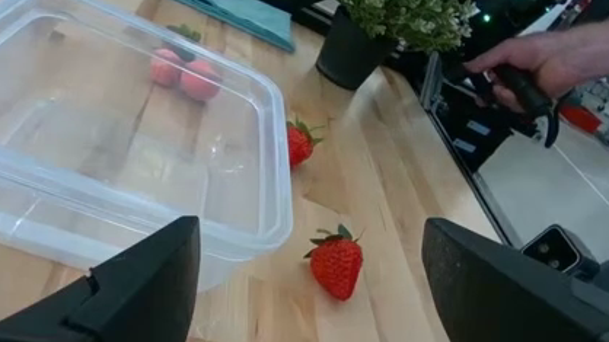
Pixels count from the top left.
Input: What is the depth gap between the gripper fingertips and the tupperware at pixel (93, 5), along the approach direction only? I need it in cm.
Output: Estimated 22.9 cm.
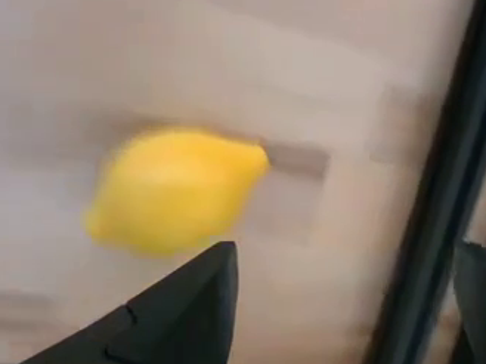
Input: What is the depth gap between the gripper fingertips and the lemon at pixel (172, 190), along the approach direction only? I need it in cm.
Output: Estimated 4.8 cm.
